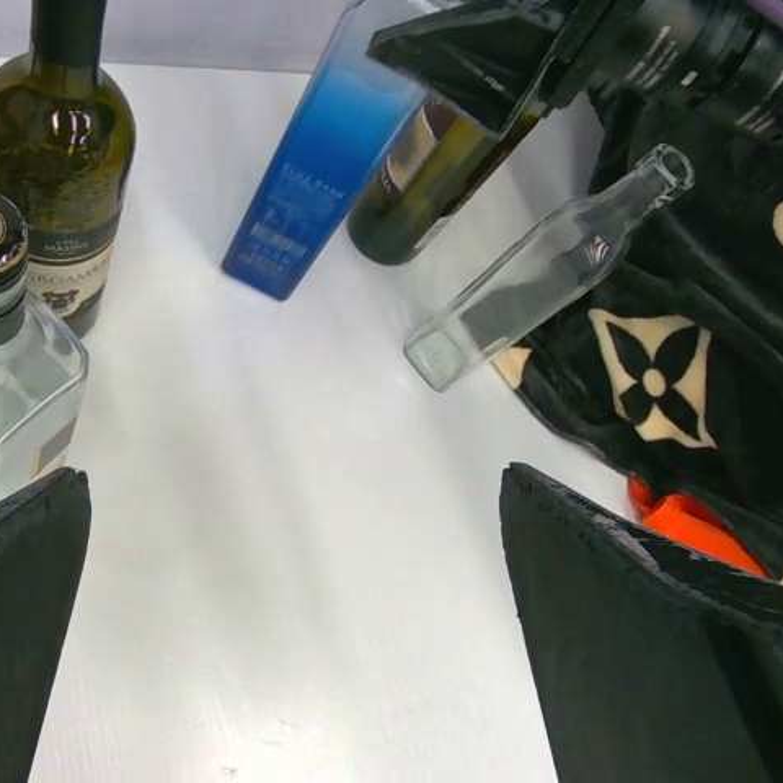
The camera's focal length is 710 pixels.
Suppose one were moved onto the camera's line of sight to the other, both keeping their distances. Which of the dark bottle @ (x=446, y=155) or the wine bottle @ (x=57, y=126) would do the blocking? the wine bottle
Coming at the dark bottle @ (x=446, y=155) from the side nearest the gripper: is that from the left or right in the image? left
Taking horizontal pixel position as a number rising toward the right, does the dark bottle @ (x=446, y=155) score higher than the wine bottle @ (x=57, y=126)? yes
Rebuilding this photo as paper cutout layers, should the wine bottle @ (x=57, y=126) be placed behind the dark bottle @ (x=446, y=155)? no
